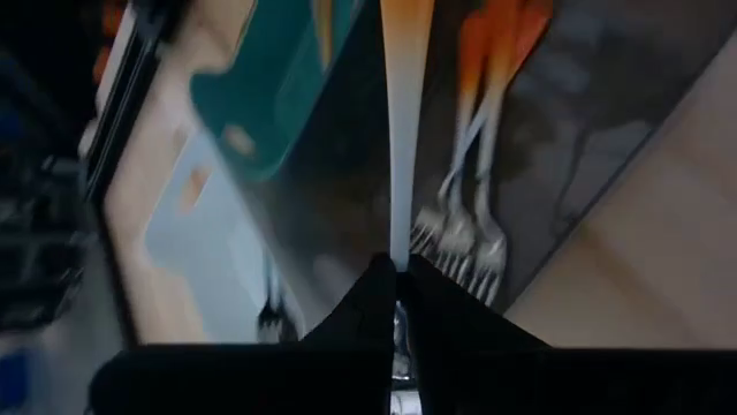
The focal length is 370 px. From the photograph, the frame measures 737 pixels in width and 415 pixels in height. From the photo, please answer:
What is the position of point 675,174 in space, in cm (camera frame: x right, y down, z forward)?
(13.7, -1.6, 16.6)

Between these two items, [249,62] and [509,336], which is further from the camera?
[249,62]

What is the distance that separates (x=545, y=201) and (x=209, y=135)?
0.227 metres

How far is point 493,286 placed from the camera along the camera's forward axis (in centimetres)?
21.1

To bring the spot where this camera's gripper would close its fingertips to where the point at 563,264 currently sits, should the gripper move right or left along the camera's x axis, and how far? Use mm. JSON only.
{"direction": "right", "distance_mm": 90}

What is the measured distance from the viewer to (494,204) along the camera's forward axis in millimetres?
215

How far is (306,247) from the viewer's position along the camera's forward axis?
0.224m

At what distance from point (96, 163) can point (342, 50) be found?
2.024 feet

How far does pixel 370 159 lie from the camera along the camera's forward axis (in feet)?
0.877

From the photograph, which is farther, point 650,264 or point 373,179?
point 373,179

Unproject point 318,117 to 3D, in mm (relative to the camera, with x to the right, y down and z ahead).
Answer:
(-31, -55, 217)

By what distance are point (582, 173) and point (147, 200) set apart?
537 mm

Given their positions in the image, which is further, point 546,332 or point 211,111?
point 211,111

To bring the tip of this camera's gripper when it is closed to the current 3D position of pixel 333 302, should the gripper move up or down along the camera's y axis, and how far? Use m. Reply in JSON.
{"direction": "down", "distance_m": 0.031}

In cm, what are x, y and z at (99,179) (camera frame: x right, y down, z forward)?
(-45.2, -5.3, 61.5)

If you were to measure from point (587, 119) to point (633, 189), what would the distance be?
4.1 centimetres

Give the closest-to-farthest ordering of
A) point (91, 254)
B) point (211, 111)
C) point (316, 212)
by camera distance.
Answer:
point (316, 212)
point (211, 111)
point (91, 254)

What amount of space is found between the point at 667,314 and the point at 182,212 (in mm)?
348

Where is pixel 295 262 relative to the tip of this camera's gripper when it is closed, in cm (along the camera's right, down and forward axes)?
(-5.3, 1.0, 10.3)

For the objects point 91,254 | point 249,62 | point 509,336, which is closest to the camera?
point 509,336

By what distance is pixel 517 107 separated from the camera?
21.0 centimetres

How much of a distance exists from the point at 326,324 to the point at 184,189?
0.984 feet

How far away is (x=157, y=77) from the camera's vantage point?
20.55 inches

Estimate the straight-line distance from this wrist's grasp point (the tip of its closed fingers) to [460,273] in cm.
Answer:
12.3

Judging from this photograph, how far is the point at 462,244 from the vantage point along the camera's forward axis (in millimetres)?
221

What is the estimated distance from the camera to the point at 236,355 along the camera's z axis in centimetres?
3.5

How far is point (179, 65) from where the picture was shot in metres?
0.481
